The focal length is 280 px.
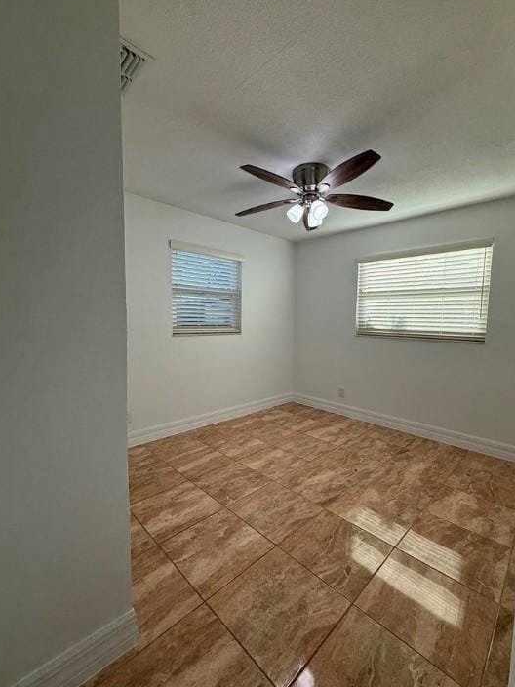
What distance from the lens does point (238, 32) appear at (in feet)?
3.72

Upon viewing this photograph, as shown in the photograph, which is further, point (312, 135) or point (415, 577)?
point (312, 135)

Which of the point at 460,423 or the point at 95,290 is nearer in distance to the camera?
the point at 95,290

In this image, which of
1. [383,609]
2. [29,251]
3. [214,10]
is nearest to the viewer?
[29,251]

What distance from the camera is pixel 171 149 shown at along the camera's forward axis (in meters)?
1.96

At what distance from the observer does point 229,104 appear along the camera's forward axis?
1516 mm

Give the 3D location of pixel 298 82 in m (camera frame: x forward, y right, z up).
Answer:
(1.35, 0.20, 1.27)

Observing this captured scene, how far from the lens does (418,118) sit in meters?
1.56

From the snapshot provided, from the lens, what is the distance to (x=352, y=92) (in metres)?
1.40

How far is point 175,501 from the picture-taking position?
79.8 inches

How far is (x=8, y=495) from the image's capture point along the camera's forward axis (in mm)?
850

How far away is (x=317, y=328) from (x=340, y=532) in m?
2.77

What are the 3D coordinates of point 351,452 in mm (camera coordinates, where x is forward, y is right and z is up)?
(2748, 938, -1077)

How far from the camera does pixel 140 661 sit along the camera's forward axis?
108 cm

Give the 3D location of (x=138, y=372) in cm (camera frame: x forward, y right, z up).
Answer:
(292, -121, -29)

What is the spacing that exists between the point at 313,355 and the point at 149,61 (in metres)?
3.49

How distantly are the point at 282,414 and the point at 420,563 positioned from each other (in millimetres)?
2431

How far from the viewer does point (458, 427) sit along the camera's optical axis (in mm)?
2872

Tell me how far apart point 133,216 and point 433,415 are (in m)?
3.75

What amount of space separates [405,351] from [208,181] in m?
2.75

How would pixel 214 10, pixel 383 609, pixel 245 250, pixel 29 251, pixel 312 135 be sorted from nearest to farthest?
1. pixel 29 251
2. pixel 214 10
3. pixel 383 609
4. pixel 312 135
5. pixel 245 250

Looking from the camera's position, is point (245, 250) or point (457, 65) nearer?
point (457, 65)

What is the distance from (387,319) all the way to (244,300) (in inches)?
71.8
